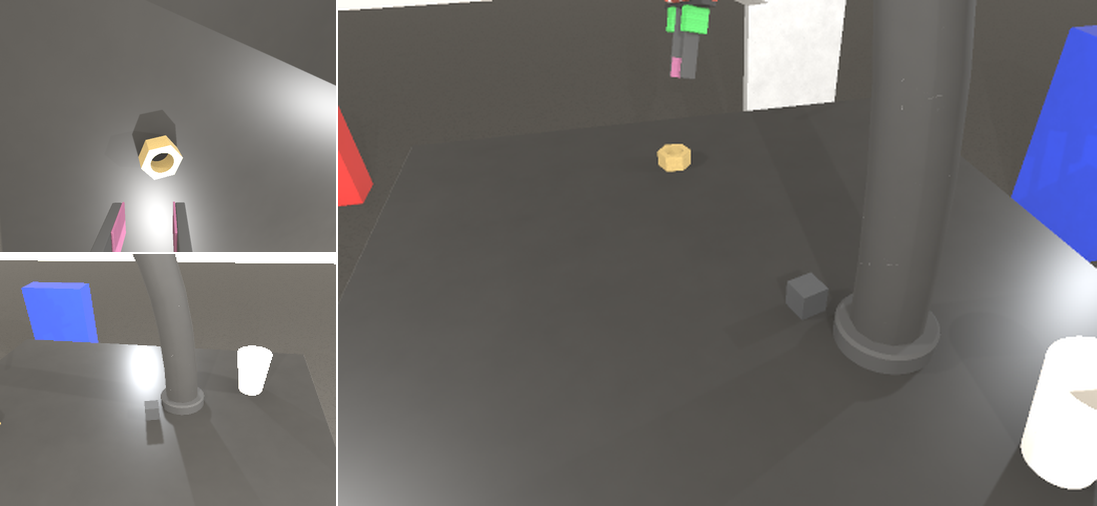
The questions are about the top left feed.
Q: The nut at (162, 165) and the spot at (44, 183): distance? Measure in inches.
A: about 4.8 inches
Q: How far from the spot at (67, 61) is the spot at (249, 222)? Measure in inches.
A: about 13.7 inches
Q: Tell me how far into the scene the nut at (162, 165) sits, measured from the camera. Measure in inches.
A: about 8.8 inches
Q: From where this photo was taken, how far away is the spot at (67, 61)? Measure in inches.
A: about 6.4 inches
Q: how far away is the spot at (44, 183) from the camera in this shot
Measure in inches.
A: about 8.1 inches
Q: More than 10 inches between the camera and the spot at (249, 222)? Yes or no?
A: yes
Q: Tell me: the spot at (247, 193) or the spot at (98, 165), which is nearer the camera?
A: the spot at (98, 165)
Q: the spot at (111, 58) vs the spot at (238, 83), which is further away
A: the spot at (238, 83)
